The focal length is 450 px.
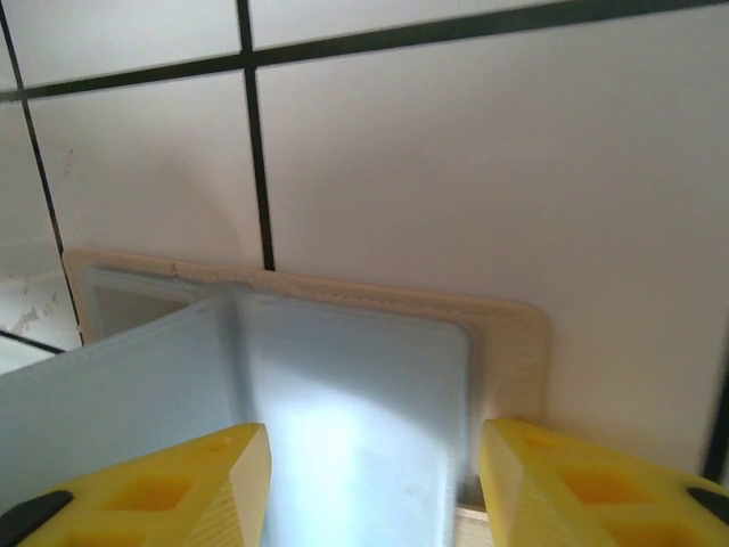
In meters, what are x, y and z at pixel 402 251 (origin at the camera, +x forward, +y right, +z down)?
(0.099, 0.008, -0.006)

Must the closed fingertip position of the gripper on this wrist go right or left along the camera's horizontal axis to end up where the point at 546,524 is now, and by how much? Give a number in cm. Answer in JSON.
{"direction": "right", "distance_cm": 2.3}

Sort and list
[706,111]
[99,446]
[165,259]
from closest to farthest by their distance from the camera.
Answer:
[706,111]
[99,446]
[165,259]

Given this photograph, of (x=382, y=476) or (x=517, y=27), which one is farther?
(x=382, y=476)

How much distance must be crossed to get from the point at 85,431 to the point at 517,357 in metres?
0.087

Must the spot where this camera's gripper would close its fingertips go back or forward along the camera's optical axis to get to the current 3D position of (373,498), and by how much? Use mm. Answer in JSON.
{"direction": "forward", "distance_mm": 23}

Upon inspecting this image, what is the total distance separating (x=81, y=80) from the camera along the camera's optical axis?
0.437ft

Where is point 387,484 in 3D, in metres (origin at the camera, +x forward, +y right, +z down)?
(0.112, 0.006, 0.052)

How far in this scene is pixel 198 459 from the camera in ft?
0.241

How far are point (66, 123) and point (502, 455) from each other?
15.8 cm

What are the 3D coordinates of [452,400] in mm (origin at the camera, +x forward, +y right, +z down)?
(98, 19, 27)

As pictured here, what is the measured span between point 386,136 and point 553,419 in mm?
68

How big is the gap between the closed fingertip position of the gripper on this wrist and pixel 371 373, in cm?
1.8

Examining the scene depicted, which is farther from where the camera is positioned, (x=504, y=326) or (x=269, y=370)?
(x=269, y=370)

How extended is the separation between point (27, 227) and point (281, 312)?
127 millimetres

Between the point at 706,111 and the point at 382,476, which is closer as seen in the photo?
the point at 706,111

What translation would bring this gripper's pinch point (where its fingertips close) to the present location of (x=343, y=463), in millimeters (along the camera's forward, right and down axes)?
(23, -7, 14)

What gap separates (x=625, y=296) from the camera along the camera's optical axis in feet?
0.263

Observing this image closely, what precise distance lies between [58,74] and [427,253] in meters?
0.129

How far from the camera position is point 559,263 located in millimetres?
84

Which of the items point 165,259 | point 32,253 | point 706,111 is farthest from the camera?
point 32,253

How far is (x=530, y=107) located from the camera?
0.258 ft

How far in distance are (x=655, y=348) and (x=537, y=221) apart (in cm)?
3.1

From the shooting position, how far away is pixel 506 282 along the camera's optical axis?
90 mm

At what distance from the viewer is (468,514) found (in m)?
0.104

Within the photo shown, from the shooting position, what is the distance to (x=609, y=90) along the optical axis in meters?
0.072

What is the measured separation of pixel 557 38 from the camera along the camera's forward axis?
7.4 cm
